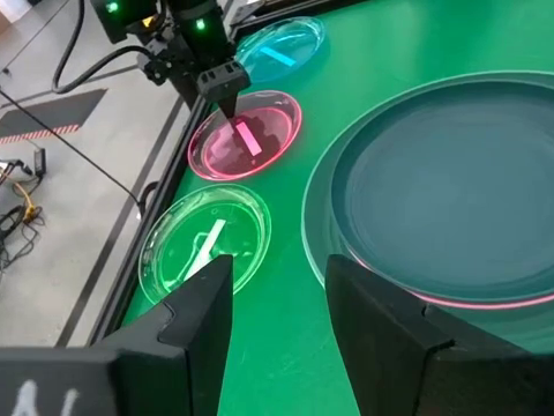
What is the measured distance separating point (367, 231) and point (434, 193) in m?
0.065

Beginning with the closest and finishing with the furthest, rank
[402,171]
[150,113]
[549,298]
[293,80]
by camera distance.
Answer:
[549,298]
[402,171]
[293,80]
[150,113]

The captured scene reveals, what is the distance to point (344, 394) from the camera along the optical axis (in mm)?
271

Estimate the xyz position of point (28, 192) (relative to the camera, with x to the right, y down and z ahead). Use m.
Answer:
(-1.669, -0.105, 2.377)

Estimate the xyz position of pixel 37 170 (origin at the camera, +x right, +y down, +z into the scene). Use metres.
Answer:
(-1.651, -0.259, 2.449)

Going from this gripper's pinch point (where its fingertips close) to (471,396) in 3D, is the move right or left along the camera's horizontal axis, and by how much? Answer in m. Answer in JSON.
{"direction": "right", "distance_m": 0.024}

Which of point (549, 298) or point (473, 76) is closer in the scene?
point (549, 298)

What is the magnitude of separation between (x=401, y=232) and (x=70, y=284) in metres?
1.831

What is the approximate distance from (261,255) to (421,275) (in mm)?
154

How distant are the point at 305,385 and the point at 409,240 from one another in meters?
0.134

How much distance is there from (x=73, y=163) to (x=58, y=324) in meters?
1.197

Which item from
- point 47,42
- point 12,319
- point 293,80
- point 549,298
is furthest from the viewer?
point 47,42

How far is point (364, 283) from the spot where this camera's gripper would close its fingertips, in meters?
0.030

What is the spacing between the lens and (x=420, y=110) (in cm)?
34.2

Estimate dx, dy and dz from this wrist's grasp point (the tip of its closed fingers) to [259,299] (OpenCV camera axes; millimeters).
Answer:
(-19, 64, 231)

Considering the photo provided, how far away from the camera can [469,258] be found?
0.266 m

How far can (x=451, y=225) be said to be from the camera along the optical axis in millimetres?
286

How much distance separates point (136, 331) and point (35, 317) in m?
2.033

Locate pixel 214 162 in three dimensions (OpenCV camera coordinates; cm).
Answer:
(-8.1, -5.8, 47.3)

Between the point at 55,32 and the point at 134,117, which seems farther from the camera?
the point at 55,32

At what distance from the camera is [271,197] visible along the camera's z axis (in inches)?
16.08

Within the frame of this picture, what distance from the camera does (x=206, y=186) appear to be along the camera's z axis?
44.9 centimetres

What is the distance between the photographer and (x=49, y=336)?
157.9cm

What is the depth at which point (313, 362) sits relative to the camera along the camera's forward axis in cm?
29.1

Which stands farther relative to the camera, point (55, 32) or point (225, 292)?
point (55, 32)

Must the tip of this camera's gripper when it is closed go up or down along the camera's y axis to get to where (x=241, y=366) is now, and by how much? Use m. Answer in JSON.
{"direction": "down", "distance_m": 0.113}

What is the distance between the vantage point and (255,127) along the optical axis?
487 millimetres
